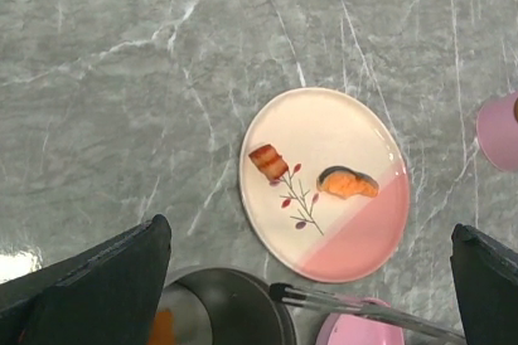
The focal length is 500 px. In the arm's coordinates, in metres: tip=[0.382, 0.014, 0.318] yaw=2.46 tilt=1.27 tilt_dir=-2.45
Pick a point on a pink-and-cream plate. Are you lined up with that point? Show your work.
Pink-and-cream plate: at (343, 247)
Spot straight below the gripper: (117, 300)
Gap right in the picture ≈ 0.214 m
Gap up in the picture ≈ 0.065 m
Picture right, in the arm's axes = (cos(yaw), sin(yaw)) = (cos(2.46), sin(2.46)) = (-0.777, 0.630)
Picture up, in the arm's axes = (-sin(yaw), cos(yaw)) = (-0.630, -0.777)
Move = gap right × picture right + gap up × picture up = 0.214 × (-0.777, 0.630) + 0.065 × (-0.630, -0.777) = (-0.207, 0.084) m
New position = tip + move = (0.382, 0.014) + (-0.207, 0.084) = (0.175, 0.098) m
Distance to move = √((-0.207)² + 0.084²) = 0.223 m
Lined up (within 0.02 m)? 0.223 ≥ 0.02, so no
